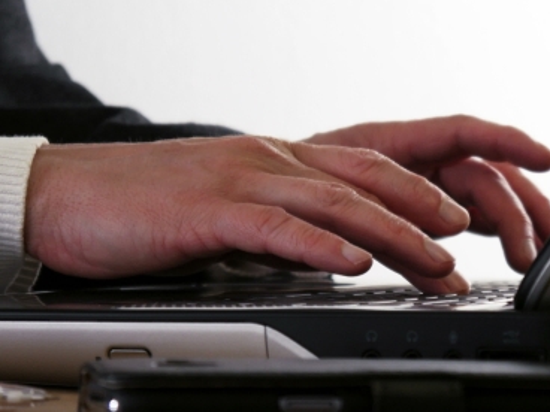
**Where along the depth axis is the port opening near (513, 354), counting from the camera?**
58.4 centimeters

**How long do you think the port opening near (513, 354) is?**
2.4 centimeters

